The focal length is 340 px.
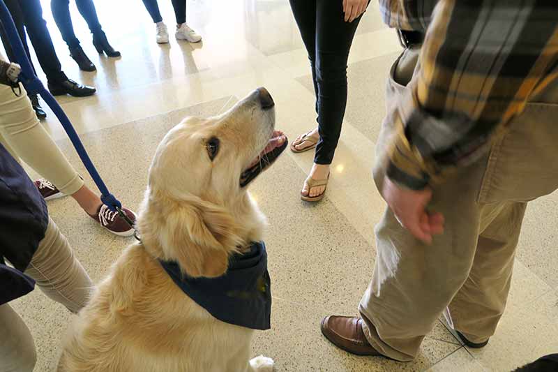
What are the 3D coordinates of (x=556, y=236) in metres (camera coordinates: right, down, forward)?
(1.36, 0.25, 1.65)

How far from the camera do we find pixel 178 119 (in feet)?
8.51

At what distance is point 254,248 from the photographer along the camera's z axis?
1085 mm

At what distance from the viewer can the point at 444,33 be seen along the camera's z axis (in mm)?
469

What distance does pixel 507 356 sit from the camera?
127 cm

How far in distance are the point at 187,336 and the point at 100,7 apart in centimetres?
529

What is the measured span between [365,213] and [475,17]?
1470 millimetres

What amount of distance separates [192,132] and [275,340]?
912 millimetres

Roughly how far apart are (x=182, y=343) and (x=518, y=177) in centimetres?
89

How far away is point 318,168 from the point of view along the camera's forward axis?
6.37 ft

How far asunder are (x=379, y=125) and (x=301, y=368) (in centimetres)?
172

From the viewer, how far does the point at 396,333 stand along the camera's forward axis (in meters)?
1.12

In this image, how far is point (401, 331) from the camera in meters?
1.09

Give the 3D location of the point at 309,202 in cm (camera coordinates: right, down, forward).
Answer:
(17, 9, 194)

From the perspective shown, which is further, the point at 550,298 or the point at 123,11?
the point at 123,11

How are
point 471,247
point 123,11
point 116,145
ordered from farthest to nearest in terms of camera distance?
point 123,11, point 116,145, point 471,247

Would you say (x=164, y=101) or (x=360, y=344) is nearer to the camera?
(x=360, y=344)

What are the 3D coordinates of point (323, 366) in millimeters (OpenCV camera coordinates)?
(172, 701, 1307)

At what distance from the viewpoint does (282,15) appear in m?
4.21

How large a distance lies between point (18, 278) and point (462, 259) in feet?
3.24

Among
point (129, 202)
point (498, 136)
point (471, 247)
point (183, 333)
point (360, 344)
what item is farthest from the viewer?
point (129, 202)

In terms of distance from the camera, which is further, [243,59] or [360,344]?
[243,59]

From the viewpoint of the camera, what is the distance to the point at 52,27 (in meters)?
4.19
